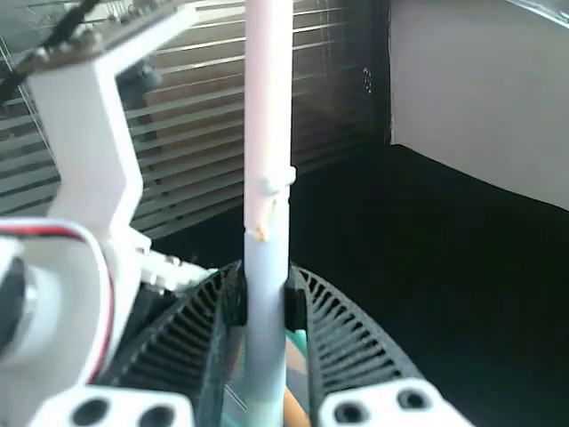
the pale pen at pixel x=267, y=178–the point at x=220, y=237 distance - 53 cm
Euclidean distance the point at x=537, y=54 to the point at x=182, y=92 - 46 cm
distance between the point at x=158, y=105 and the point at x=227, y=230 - 22 cm
